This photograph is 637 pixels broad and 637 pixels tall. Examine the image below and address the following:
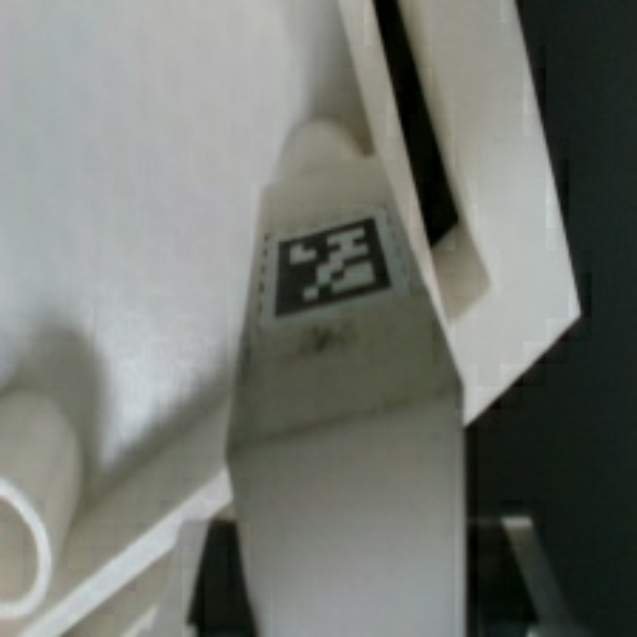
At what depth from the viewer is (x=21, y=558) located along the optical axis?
14.3cm

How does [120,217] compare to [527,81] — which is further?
[120,217]

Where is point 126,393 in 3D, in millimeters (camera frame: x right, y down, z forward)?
(-67, 15, 153)

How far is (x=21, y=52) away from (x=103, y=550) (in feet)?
0.289

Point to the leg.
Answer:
(342, 427)

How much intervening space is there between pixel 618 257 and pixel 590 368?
0.081 feet

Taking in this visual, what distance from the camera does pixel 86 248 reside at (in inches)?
5.53

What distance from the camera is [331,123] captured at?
0.428ft

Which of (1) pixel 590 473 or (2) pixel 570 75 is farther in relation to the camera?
(1) pixel 590 473

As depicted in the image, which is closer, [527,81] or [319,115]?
[527,81]

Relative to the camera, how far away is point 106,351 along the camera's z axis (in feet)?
0.488

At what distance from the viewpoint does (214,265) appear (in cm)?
14.4

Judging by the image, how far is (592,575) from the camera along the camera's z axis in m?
0.189

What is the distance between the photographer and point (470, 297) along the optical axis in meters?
0.125

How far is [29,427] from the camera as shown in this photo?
0.142 meters

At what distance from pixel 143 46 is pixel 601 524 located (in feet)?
0.639

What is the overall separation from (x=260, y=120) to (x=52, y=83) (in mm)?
59

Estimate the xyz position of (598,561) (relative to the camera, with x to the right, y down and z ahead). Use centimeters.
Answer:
(11.5, 5.8, 18.7)
